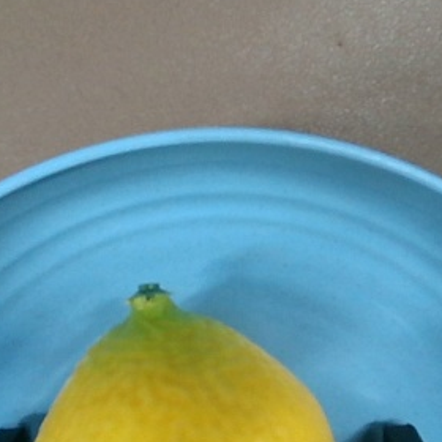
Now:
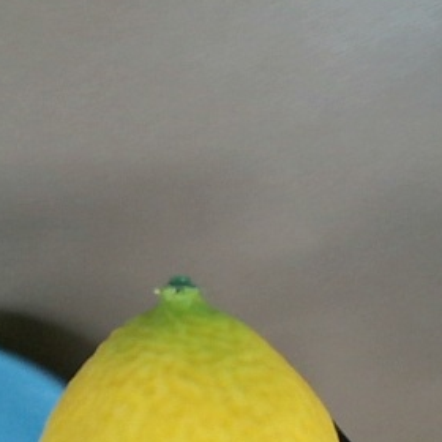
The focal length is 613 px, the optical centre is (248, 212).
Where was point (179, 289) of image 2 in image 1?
moved
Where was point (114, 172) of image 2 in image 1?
out of view
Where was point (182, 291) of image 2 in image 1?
moved
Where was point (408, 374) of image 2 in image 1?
out of view
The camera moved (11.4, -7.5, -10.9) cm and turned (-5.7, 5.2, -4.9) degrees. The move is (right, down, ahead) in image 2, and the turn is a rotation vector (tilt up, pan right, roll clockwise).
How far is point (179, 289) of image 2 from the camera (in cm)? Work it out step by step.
Same point in image 1: it moved, so can't triangulate
Depth by eye ≈ 12.2 cm
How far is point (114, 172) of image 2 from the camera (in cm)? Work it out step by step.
Same point in image 1: out of view, so can't triangulate
Depth by eye ≈ 24.9 cm
